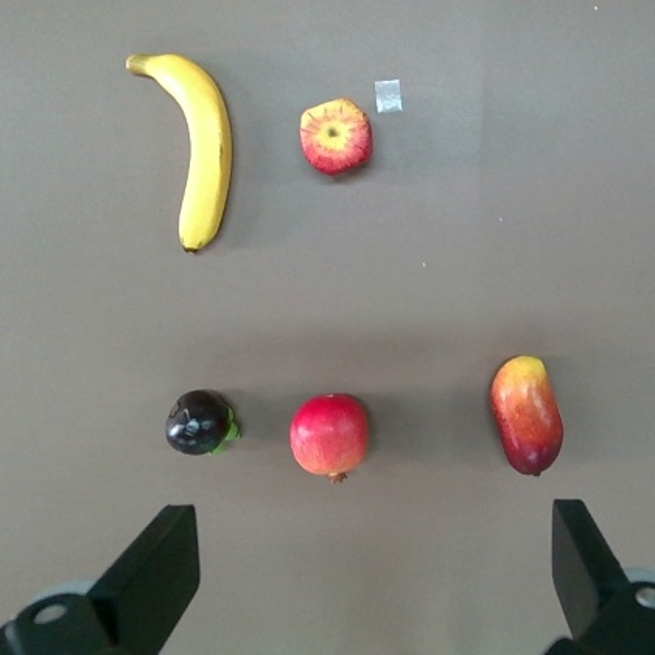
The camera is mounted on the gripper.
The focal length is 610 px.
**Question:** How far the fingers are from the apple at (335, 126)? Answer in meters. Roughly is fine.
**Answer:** 0.43

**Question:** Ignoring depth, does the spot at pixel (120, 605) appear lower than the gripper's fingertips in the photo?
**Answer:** yes

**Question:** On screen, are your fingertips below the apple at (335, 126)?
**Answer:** yes

